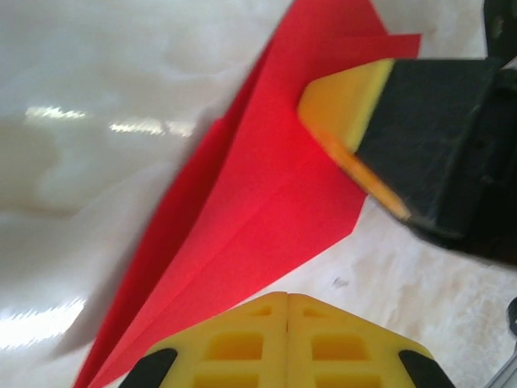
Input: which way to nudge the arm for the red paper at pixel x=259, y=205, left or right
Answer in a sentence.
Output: With the gripper as reference, the red paper at pixel x=259, y=205 sits to the left.
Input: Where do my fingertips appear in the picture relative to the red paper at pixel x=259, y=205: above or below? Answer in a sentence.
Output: The fingertips appear below the red paper at pixel x=259, y=205 in the picture.
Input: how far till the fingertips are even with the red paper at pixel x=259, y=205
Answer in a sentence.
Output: The gripper's remaining advance to be level with the red paper at pixel x=259, y=205 is 5.8 centimeters.
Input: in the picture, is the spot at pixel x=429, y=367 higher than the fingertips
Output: No.
